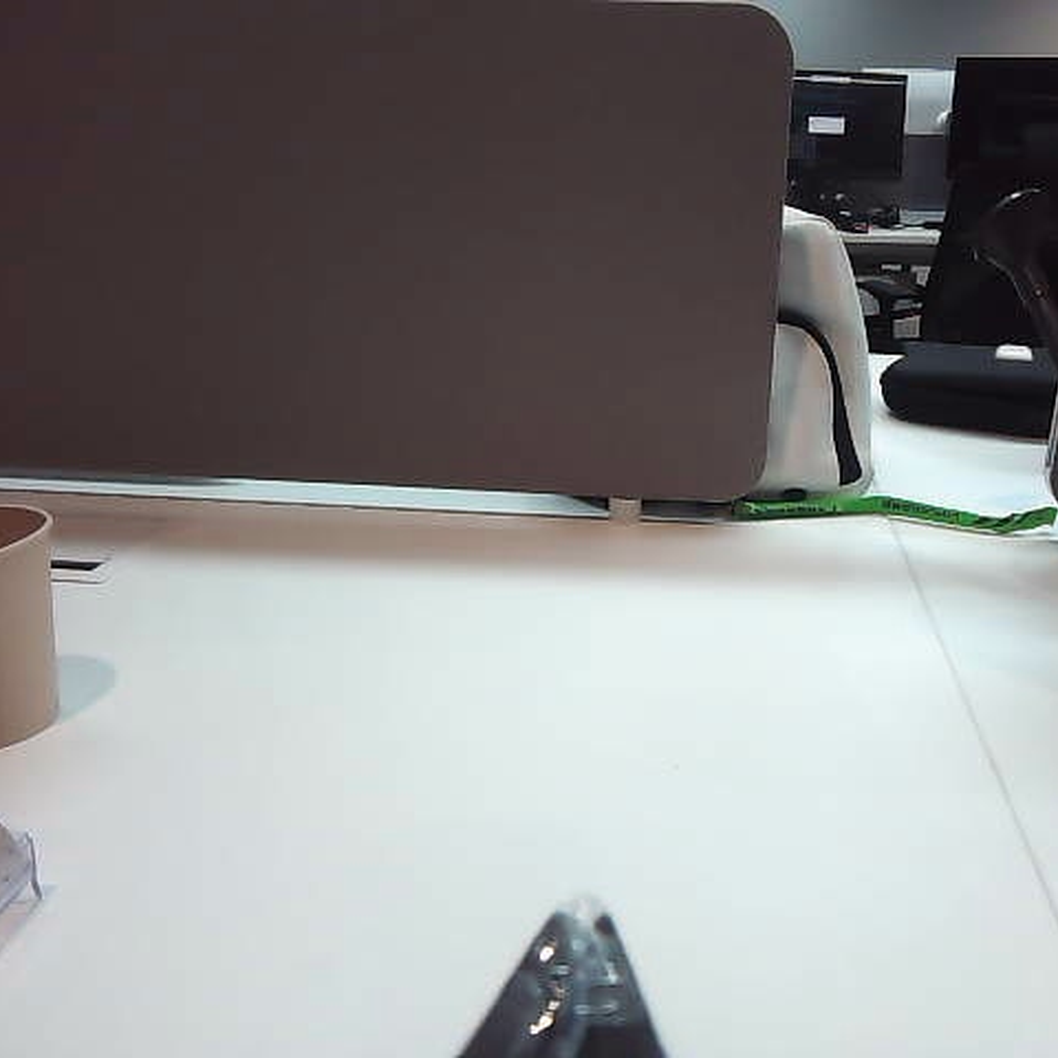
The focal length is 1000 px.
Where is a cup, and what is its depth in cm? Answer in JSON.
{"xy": [7, 682], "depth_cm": 43.7}
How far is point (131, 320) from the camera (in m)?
0.69
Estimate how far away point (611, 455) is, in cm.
71.4
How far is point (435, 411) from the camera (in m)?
0.71
